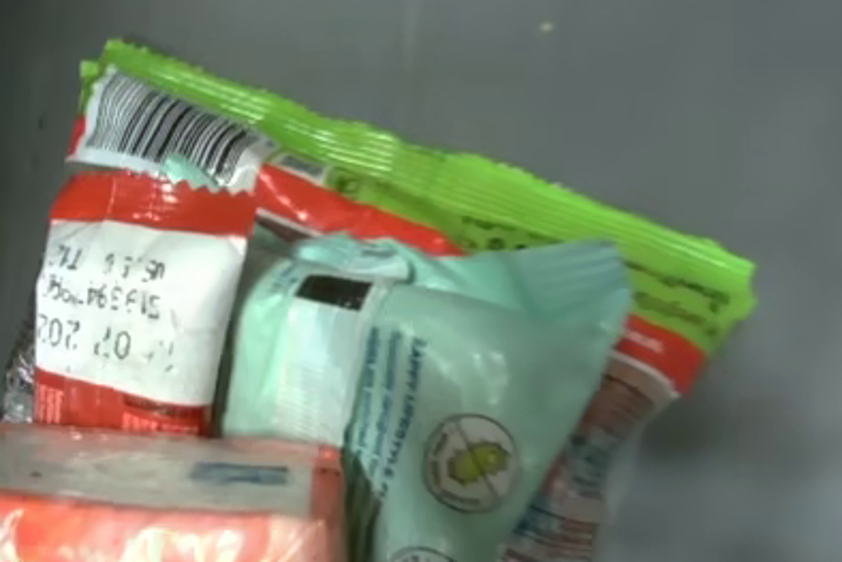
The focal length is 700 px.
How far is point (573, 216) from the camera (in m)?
0.139
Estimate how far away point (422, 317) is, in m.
0.094
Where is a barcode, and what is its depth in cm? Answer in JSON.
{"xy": [144, 127], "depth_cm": 13.3}
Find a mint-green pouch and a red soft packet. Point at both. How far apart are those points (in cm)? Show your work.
Mint-green pouch: pixel (419, 360), depth ≈ 9.3 cm
Red soft packet: pixel (144, 253), depth ≈ 9.7 cm
Difference in the image plane ≈ 4.1 cm
Depth difference = 9.7 - 9.3 = 0.4 cm
Straight-line distance = √(difference in the image plane² + depth difference²) = √(4.1² + 0.4²) = 4.1 cm
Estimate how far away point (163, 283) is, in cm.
9.7
